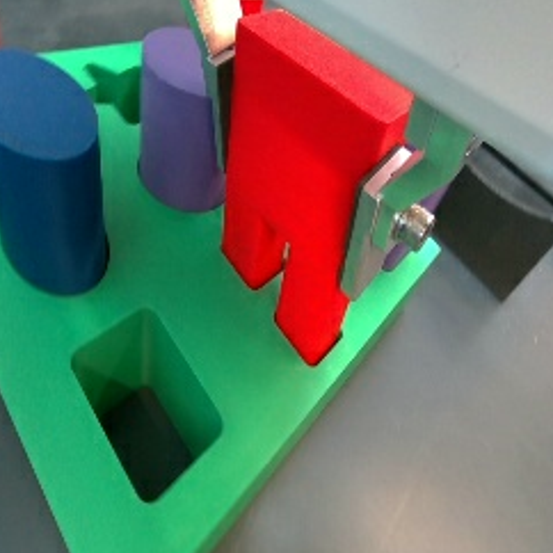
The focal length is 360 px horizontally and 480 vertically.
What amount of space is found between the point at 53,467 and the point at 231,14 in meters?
0.13

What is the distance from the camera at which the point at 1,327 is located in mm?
126

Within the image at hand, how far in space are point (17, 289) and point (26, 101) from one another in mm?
53

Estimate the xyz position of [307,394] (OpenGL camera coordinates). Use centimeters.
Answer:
(1.3, -3.8, -15.3)

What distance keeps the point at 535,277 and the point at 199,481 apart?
37.3 centimetres

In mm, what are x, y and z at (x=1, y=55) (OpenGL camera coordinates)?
(-97, 58, -124)

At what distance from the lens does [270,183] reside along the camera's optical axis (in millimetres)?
140

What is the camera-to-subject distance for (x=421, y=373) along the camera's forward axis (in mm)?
245

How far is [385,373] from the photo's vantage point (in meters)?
0.24

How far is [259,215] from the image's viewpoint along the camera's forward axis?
0.15 meters

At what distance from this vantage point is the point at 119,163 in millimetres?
186

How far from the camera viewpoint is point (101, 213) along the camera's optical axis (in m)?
0.14

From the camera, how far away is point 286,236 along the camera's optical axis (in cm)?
14.4

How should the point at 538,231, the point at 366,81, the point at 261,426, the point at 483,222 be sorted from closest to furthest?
the point at 366,81
the point at 261,426
the point at 538,231
the point at 483,222

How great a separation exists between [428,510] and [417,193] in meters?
0.15

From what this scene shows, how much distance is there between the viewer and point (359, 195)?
111mm

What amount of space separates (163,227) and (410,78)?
13.4 cm

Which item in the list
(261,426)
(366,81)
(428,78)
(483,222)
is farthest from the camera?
(483,222)

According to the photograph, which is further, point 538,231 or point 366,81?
point 538,231

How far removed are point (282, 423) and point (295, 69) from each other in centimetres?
9.8

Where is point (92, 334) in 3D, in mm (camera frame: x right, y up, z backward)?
(-71, -17, -136)

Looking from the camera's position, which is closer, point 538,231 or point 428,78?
point 428,78

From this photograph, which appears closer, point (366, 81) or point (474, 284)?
point (366, 81)
